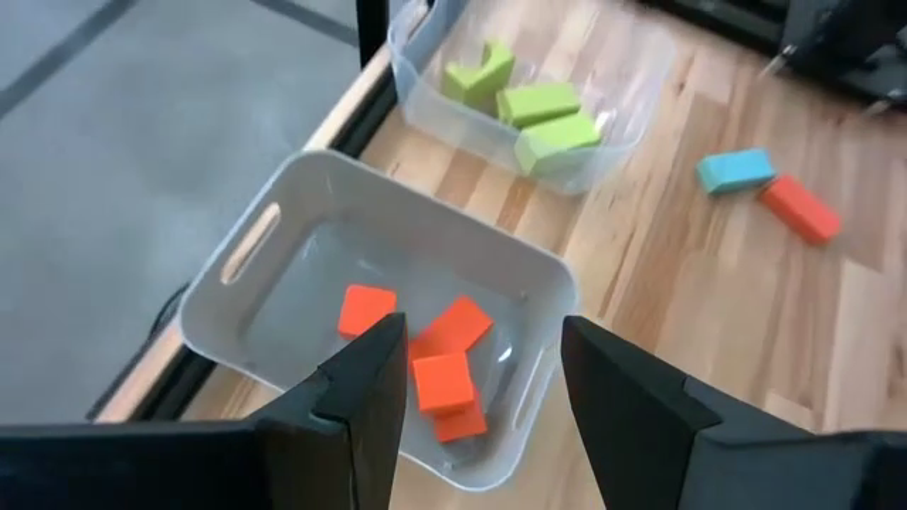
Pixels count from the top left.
### Q: in the gripper's frame, how should the end effector translate to align with the small red-orange cube @ (445, 390)?
1.7 cm to the left / 10.0 cm down

### Which way should I jog the tool to line it up with the red block @ (788, 199), left or right?
right

### How far does the arm still need to advance before the fingertips are even with the blue block @ (734, 170)?
30.0 cm

### Estimate how much forward motion is left before the fingertips draw level with the small red-orange cube @ (445, 390).
11.8 cm

